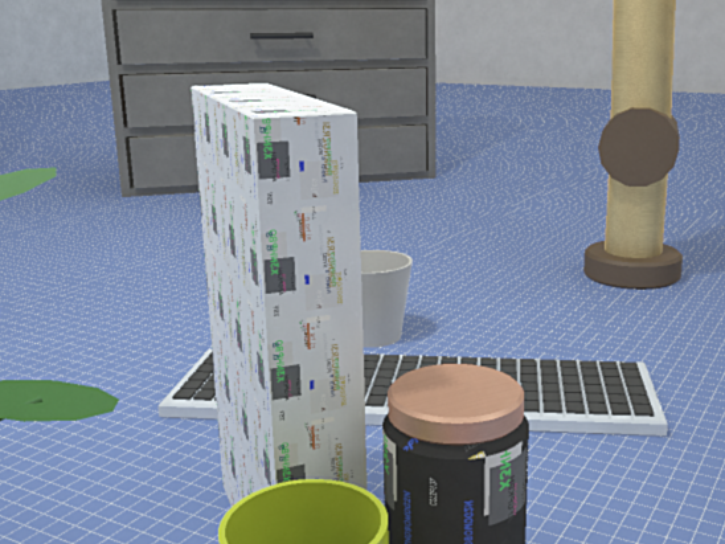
What margin of depth does the surface at (637, 209) have over the jar near (455, 477) in cm? Round it.

64

What margin of depth does the surface at (323, 98) have over the surface at (327, 485) in cm? Round it.

128

What margin of depth does the surface at (642, 209) have over the surface at (323, 106) in cm? Round it.

62

What margin of depth does the surface at (573, 317) have over the surface at (308, 121) in cm? Round it.

57

Say how far the surface at (637, 209) is from the jar near (455, 477). Answer in cm. Round it.

73

